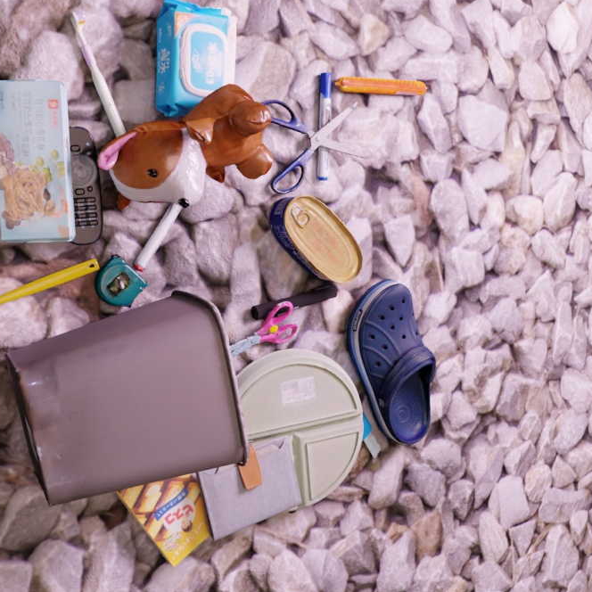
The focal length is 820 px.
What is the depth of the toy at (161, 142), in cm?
94.4
